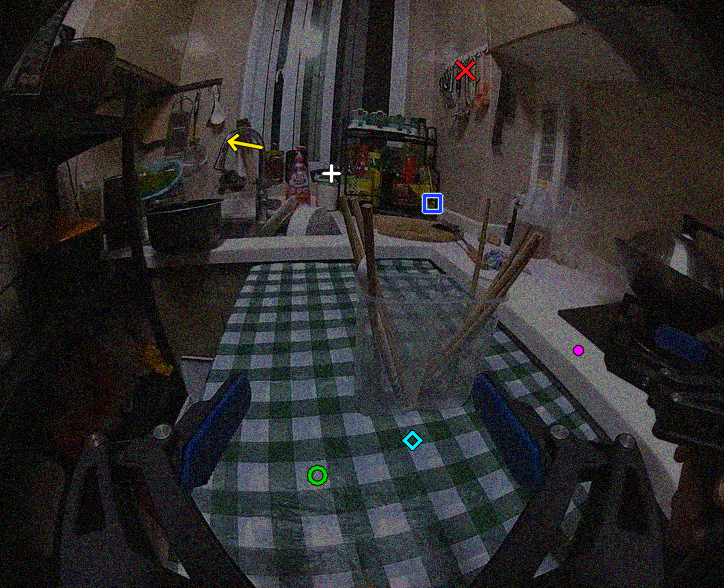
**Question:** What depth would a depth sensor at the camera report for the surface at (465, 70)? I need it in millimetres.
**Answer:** 742

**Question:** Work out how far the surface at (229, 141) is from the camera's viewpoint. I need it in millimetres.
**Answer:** 772

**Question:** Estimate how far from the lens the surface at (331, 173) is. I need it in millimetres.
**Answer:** 1185

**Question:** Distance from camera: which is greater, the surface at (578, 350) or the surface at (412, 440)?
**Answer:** surface at (578, 350)

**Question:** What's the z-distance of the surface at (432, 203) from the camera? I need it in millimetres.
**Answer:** 1114

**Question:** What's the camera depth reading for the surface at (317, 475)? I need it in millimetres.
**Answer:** 221

